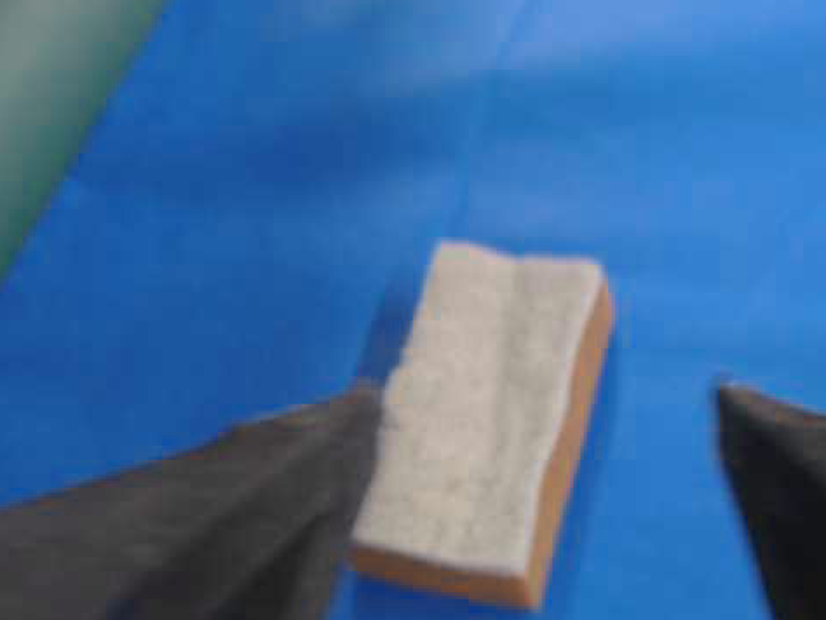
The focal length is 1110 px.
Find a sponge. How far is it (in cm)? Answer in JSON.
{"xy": [487, 415], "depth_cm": 28.3}
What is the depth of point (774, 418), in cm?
14.0
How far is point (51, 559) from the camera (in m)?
0.095
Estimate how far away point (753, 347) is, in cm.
33.6
